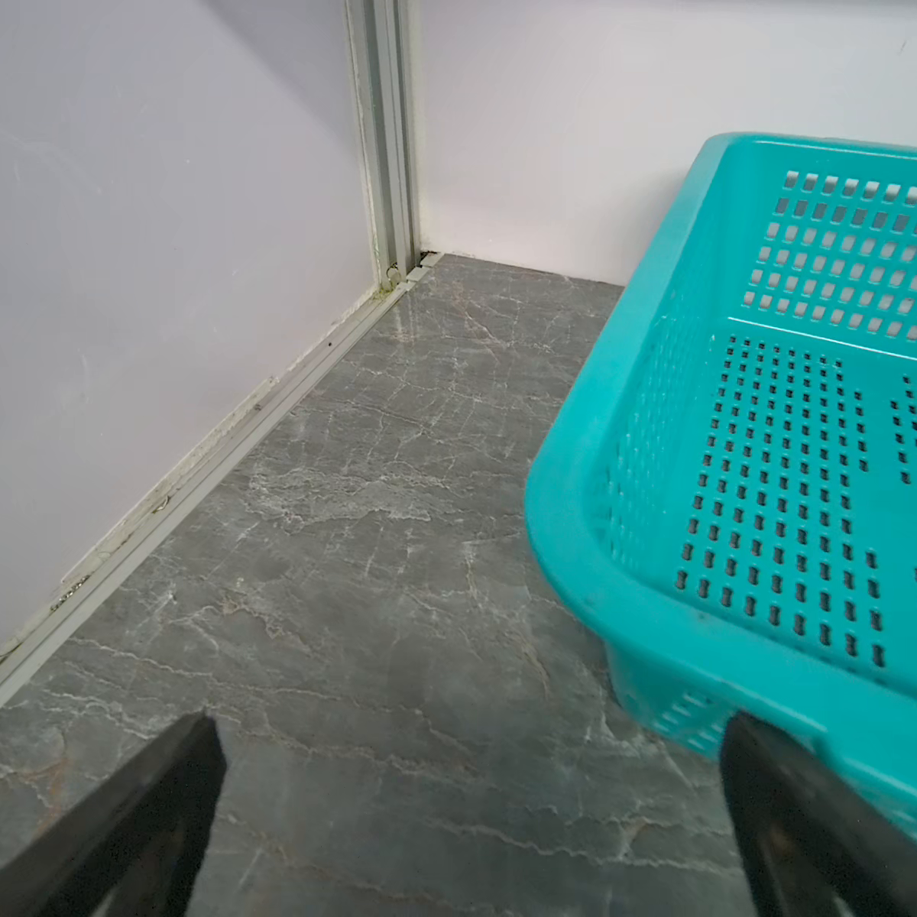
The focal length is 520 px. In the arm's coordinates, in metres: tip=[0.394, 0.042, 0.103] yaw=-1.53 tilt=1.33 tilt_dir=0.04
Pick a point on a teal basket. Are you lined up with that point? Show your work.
Teal basket: at (857, 479)
Spot straight below the gripper: (457, 883)
Gap right in the image ≈ 0.199 m
Gap up in the image ≈ 0.147 m
Image right, in the arm's axes = (cos(yaw), sin(yaw)) = (cos(-1.53), sin(-1.53)) = (0.041, -0.999)
Image up, in the arm's axes = (-sin(yaw), cos(yaw)) = (0.999, 0.041)
Move = gap right × image right + gap up × image up = 0.199 × (0.041, -0.999) + 0.147 × (0.999, 0.041) = (0.155, -0.193) m
Goal = tip + move = (0.394, 0.042) + (0.155, -0.193) = (0.549, -0.151) m
Length of the move = √(0.155² + (-0.193)²) = 0.248 m
Lined up (within 0.02 m)? 0.248 ≥ 0.02, so no
